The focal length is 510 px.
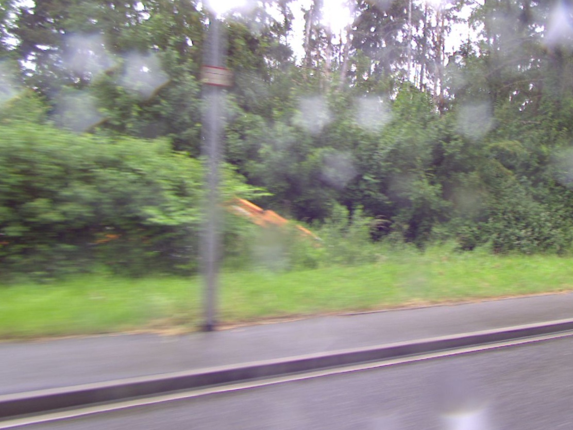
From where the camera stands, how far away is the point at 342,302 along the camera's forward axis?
7.08 m

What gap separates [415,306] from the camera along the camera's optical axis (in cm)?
747

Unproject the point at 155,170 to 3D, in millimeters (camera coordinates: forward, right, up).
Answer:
(9518, -2360, 770)

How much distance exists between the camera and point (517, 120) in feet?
73.5

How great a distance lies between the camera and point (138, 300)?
6.33 meters

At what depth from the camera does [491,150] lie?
65.0 ft

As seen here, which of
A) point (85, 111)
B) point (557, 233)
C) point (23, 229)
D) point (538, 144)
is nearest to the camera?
point (23, 229)

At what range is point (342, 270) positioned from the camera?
31.1ft

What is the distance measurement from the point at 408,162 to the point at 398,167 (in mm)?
958

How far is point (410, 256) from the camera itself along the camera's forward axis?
1225cm

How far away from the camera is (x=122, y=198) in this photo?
9.90 meters

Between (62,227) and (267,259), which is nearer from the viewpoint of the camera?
(62,227)

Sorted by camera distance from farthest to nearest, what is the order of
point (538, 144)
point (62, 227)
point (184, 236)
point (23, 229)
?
point (538, 144) > point (184, 236) > point (62, 227) > point (23, 229)

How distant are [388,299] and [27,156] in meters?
6.33

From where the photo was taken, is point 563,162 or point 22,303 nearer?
point 22,303

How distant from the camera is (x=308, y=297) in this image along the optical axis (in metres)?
7.10

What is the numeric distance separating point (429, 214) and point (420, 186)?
1.18 m

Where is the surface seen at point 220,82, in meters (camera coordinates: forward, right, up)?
(5.68, -0.71, 1.40)

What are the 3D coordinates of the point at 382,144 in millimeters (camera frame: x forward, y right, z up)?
(16889, 3240, 2294)

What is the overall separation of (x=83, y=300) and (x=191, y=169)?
482 centimetres

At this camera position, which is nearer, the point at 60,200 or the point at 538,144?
the point at 60,200

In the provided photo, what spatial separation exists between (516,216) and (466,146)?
3031mm

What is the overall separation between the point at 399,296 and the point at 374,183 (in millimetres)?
9729
